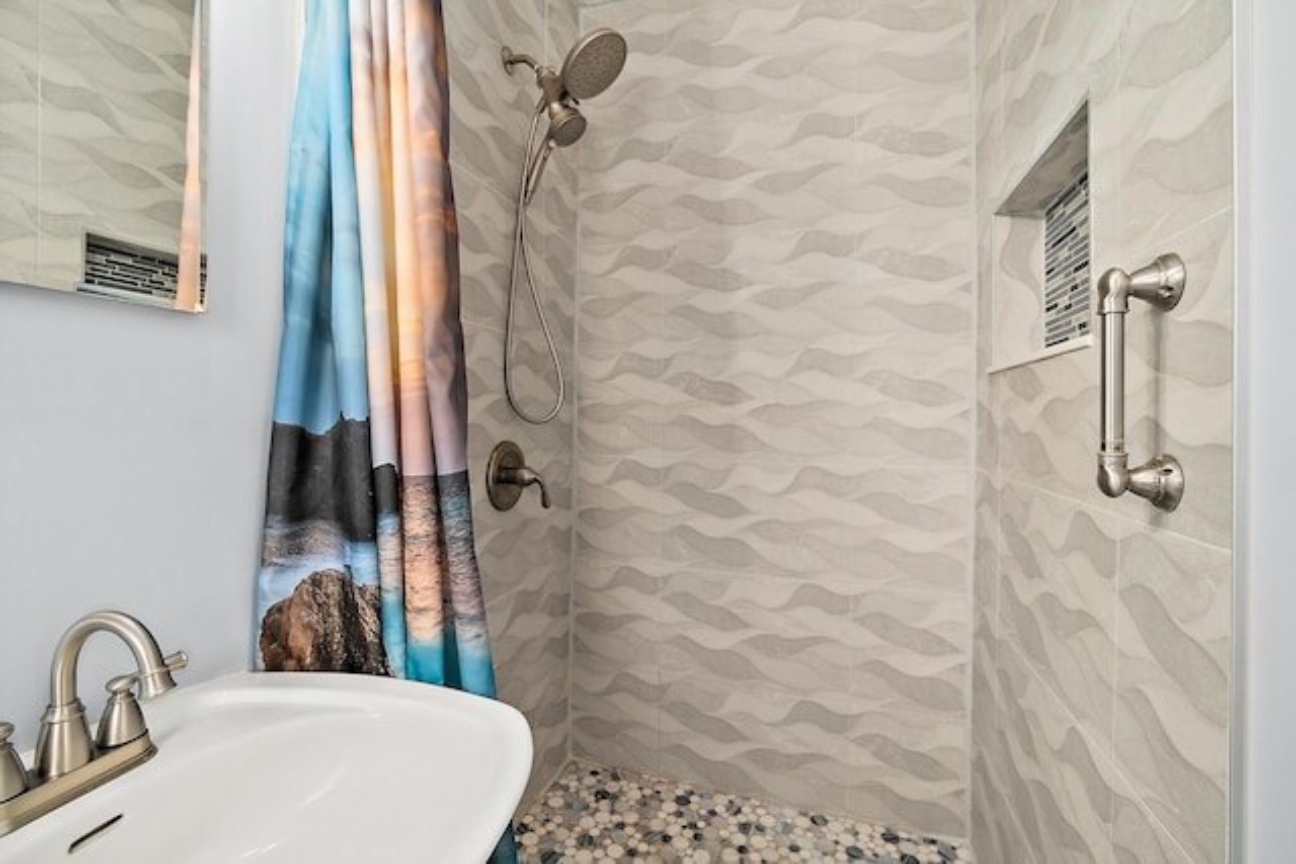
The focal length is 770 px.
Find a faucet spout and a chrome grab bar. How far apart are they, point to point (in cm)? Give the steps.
Faucet spout: pixel (63, 688), depth ≈ 72.9 cm
Chrome grab bar: pixel (1112, 385), depth ≈ 79.4 cm
Gap in the image plane ≈ 106.8 cm
Depth gap = 79.4 − 72.9 = 6.5 cm
Straight-line distance = √(gap in the image plane² + depth gap²) = √(106.8² + 6.5²) = 107.0 cm
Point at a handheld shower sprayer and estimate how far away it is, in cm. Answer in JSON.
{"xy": [561, 134], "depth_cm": 150.4}
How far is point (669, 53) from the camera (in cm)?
178.6
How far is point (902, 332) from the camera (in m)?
1.634
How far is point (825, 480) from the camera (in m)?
1.688
